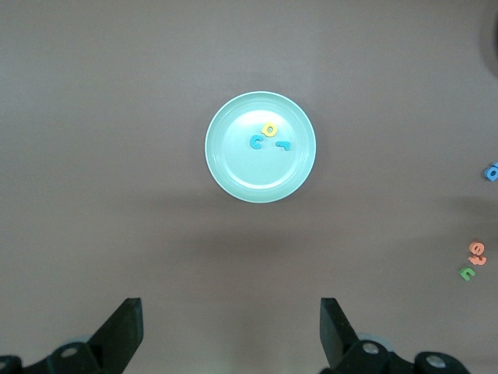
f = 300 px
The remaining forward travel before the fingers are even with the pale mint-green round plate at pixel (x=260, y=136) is 39 cm.
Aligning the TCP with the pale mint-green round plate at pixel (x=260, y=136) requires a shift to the right.
